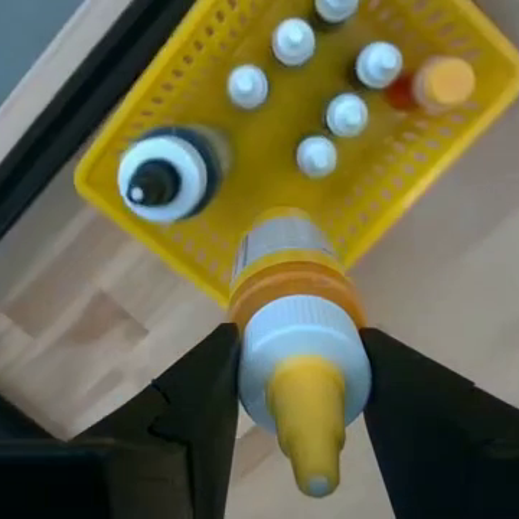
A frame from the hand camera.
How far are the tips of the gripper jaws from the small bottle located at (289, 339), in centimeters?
About 1.9 centimeters straight-line.
